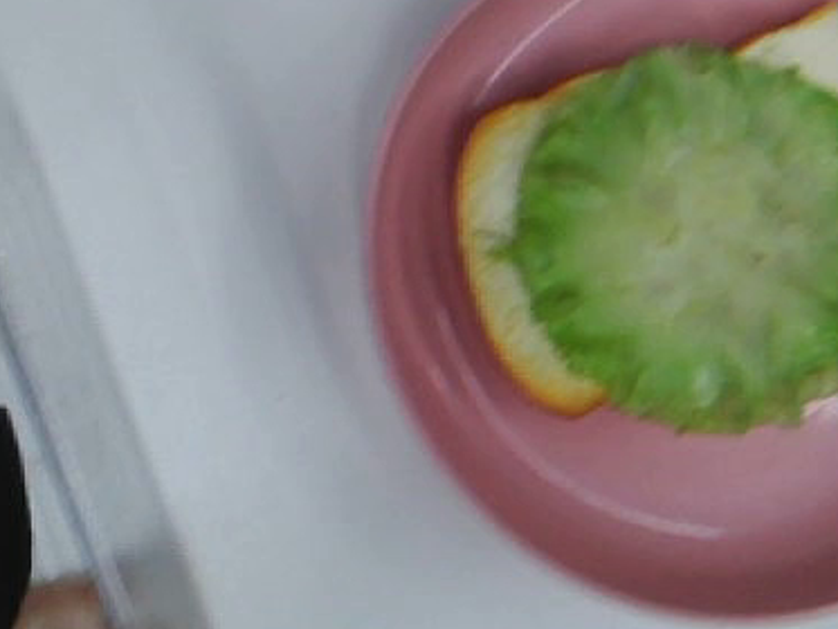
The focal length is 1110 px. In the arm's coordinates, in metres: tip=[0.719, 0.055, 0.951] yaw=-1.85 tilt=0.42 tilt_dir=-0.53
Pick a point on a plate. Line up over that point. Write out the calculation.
Plate: pixel (762, 522)
Where the gripper would land: (379, 327)
Gap right in the image ≈ 0.118 m
Gap up in the image ≈ -0.059 m
Image right, in the arm's axes = (cos(yaw), sin(yaw)) = (cos(-1.85), sin(-1.85)) = (-0.276, -0.961)
Image up, in the arm's axes = (-sin(yaw), cos(yaw)) = (0.961, -0.276)
Move = gap right × image right + gap up × image up = 0.118 × (-0.276, -0.961) + (-0.059) × (0.961, -0.276) = (-0.089, -0.097) m
New position = tip + move = (0.719, 0.055) + (-0.089, -0.097) = (0.630, -0.042) m
Distance to move = √((-0.089)² + (-0.097)²) = 0.132 m
Already lined up (within 0.02 m)? 0.132 ≥ 0.02, so no
